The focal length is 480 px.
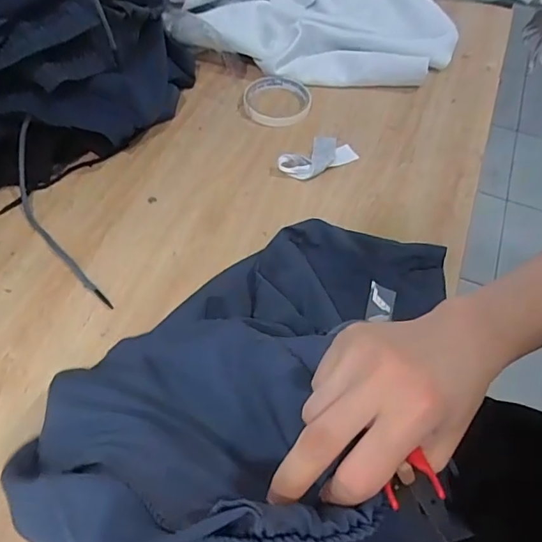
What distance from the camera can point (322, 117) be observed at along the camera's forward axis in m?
0.64

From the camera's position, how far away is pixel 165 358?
0.36 m

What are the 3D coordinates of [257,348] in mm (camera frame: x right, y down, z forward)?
(-10, 53, 323)

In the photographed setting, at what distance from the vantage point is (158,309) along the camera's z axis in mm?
460

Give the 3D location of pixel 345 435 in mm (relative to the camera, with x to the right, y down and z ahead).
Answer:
(33, 76, 220)

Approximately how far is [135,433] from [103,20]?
0.42 metres

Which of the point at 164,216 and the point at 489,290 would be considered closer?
the point at 489,290

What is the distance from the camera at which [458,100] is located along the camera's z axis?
0.69m

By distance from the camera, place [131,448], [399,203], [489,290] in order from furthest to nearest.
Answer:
[399,203] > [489,290] > [131,448]

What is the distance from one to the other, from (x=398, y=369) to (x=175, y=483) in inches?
4.79

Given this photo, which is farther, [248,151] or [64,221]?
[248,151]

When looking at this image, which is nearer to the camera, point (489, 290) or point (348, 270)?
point (489, 290)

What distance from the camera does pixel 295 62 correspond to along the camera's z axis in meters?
0.68

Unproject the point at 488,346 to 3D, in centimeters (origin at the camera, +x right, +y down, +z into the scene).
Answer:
(11.2, 4.0, 26.0)

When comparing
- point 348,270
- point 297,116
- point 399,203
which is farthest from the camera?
point 297,116

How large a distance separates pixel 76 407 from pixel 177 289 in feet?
0.64

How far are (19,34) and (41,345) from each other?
11.71 inches

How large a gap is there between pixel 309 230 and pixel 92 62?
286 millimetres

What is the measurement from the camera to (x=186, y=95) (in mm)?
645

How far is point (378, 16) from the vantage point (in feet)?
2.49

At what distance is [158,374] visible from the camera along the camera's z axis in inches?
13.48

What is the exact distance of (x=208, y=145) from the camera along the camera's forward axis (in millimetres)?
610

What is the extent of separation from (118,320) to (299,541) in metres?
0.30
